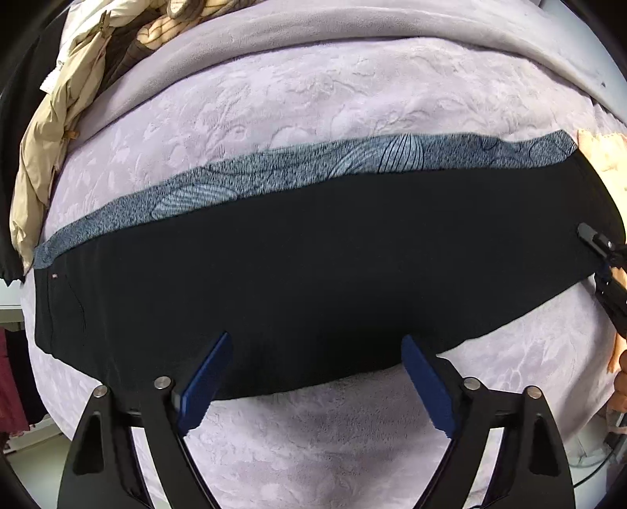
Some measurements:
Compute the depth of point <484, 379> in camera coordinates. In centimeters, please.
It's about 13.6 cm away.
how much further back is point <251, 151> compared to point <359, 408>
In centimeters, please.
2.8 cm more distance.
What's the distance from my viewpoint to point <109, 273>? In centimeters, please.
17.5 cm or so.
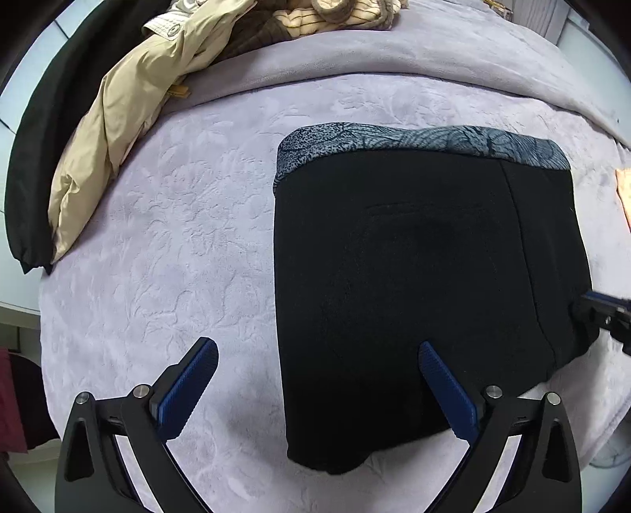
Compute the depth of point <320, 323> in camera coordinates. In centimeters, please.
It's about 12.9 cm away.
What's the distance from my viewpoint to point <263, 177>? In centimeters, please.
19.9 cm or so.
